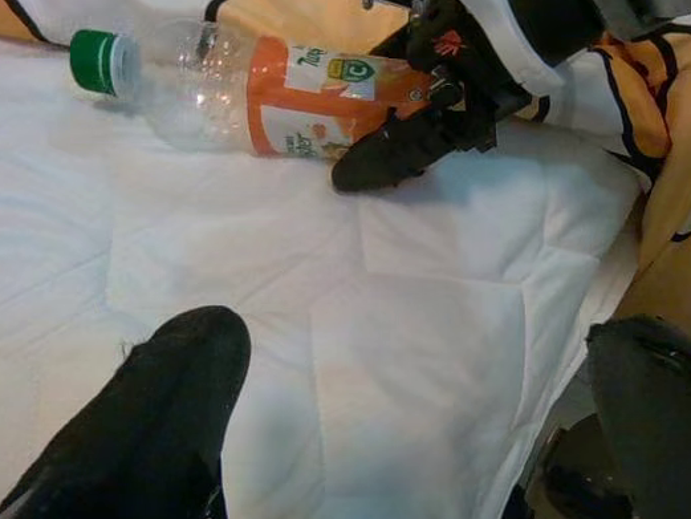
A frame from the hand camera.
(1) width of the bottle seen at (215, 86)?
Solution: about 55 millimeters
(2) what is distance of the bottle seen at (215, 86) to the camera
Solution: about 273 millimeters
